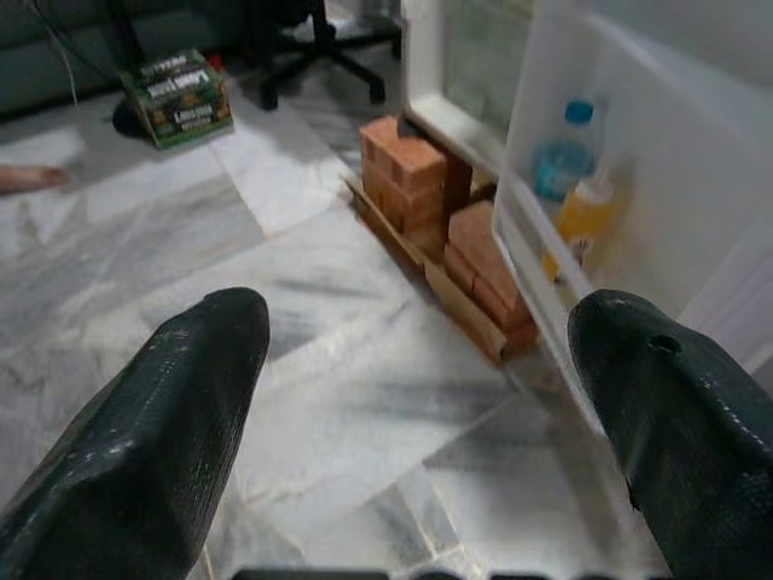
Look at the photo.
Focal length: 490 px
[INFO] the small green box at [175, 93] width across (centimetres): 22.9
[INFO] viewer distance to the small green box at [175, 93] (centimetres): 125.6
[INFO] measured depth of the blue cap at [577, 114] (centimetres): 52.8
